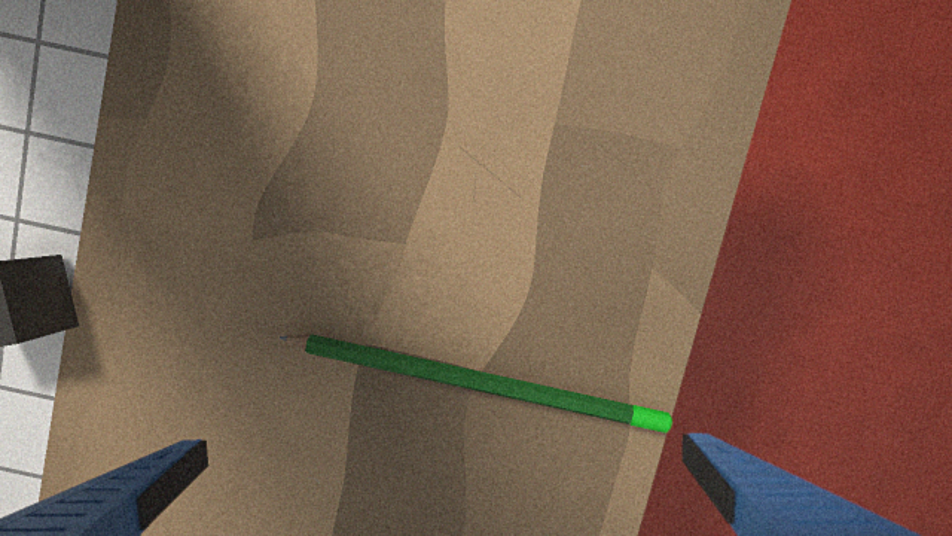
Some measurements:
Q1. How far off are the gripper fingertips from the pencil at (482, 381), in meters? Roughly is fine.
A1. 0.08m

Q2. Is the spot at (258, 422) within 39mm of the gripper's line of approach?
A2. no

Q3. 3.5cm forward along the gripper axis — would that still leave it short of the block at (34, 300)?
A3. yes

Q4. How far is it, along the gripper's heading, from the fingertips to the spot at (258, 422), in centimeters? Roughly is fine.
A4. 9cm

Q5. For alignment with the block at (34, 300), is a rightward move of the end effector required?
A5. no

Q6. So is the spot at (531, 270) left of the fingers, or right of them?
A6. right

